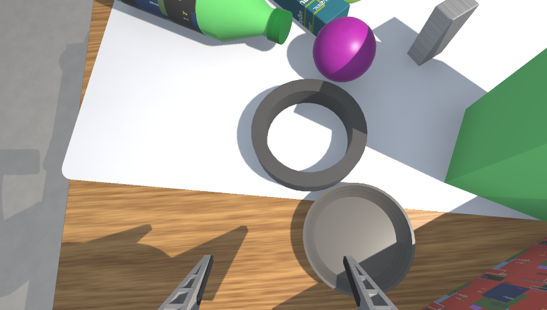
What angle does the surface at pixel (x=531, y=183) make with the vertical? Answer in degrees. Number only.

0

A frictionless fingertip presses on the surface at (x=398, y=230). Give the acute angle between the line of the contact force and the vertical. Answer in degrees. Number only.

55

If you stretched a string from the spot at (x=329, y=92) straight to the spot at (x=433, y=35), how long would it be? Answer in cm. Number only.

10.1

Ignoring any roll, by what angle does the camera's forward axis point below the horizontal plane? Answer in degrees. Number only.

73

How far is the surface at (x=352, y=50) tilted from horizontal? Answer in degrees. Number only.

37

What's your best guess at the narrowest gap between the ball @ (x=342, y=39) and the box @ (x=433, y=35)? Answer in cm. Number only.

4.2

